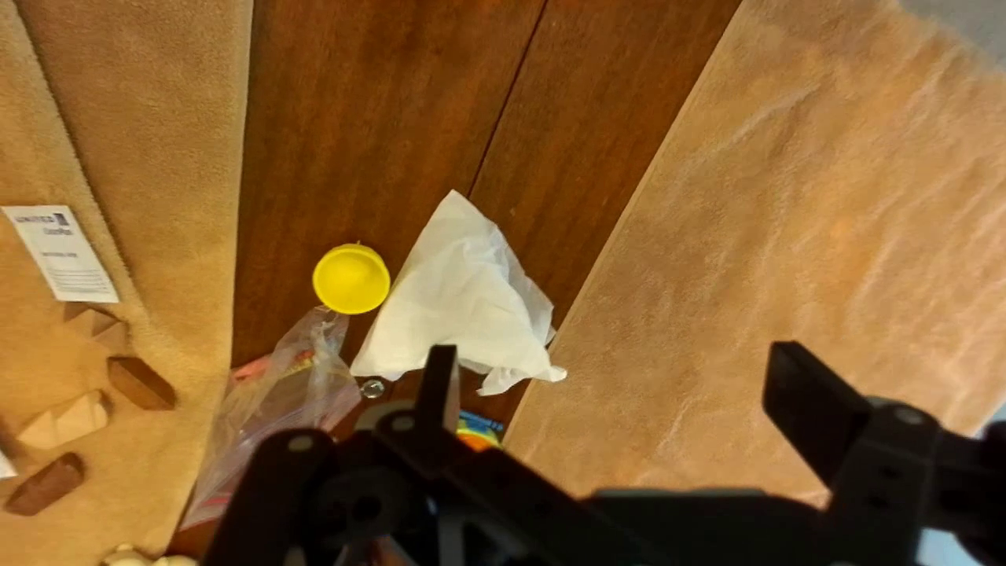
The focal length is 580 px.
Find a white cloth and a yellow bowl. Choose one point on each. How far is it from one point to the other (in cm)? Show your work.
White cloth: at (464, 299), depth: about 51.6 cm
Yellow bowl: at (351, 279), depth: about 47.6 cm
Gap across the image: about 9.2 cm
Depth gap = 51.6 - 47.6 = 4.0 cm
Straight-line distance = sqrt(gap across the image^2 + depth gap^2) = sqrt(9.2^2 + 4.0^2) = 10.0 cm
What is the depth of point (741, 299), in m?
0.58
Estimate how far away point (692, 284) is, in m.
0.56
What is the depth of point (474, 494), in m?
0.09
